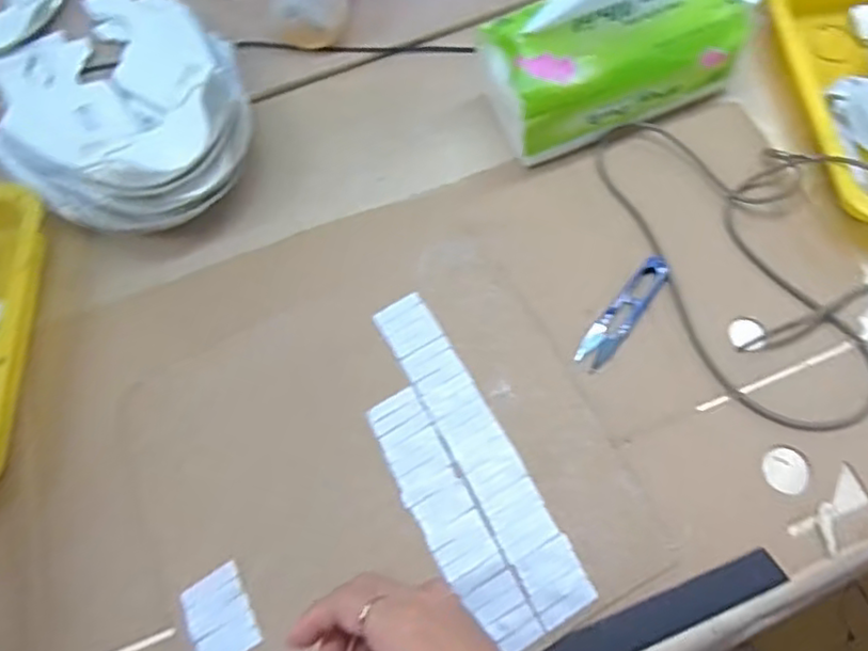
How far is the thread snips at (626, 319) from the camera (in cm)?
51.7
